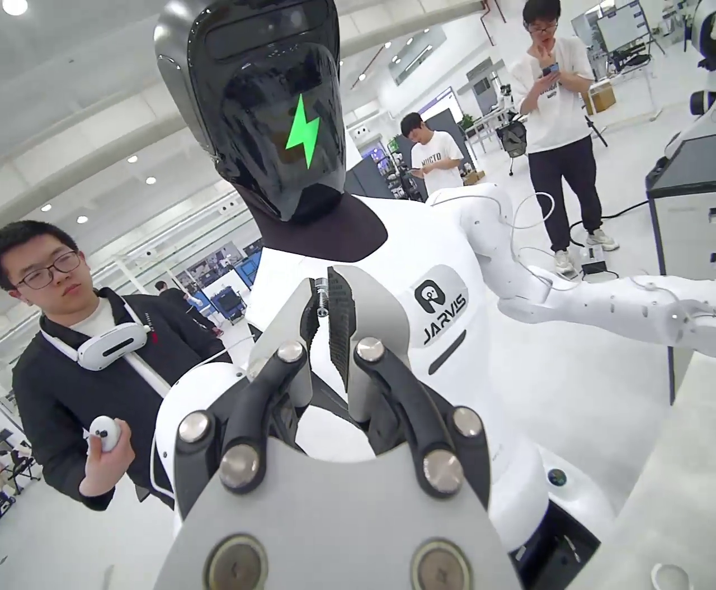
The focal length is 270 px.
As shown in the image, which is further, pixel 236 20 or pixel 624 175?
pixel 624 175

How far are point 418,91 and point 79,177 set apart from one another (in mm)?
6502

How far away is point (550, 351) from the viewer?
1361mm

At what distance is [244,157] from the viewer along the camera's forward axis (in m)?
0.255

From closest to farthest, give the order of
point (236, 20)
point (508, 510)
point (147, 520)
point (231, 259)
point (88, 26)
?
point (236, 20) < point (508, 510) < point (147, 520) < point (88, 26) < point (231, 259)

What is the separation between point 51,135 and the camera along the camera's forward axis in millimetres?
3286

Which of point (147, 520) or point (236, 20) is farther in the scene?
point (147, 520)

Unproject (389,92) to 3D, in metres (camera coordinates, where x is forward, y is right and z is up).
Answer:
(5.994, 1.095, 4.497)

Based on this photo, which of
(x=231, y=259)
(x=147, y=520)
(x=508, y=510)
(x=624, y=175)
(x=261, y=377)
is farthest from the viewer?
(x=231, y=259)

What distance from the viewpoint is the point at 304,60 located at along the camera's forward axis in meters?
0.221

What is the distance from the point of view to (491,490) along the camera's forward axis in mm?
381

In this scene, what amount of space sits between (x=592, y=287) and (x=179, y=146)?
19.126 feet

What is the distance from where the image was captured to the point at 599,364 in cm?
113.9

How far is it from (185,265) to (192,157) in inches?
82.47

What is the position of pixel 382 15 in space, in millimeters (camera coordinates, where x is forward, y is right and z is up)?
(4546, 770, 4945)

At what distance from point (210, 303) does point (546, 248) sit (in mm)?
4561

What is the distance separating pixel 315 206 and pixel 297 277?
3.52 inches

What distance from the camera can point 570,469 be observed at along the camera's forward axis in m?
0.684

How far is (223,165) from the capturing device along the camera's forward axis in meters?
0.264

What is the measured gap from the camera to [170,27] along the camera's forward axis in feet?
0.614

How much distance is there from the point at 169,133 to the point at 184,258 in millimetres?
2306

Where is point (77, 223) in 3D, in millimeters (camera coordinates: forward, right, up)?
(4534, -4601, 1111)
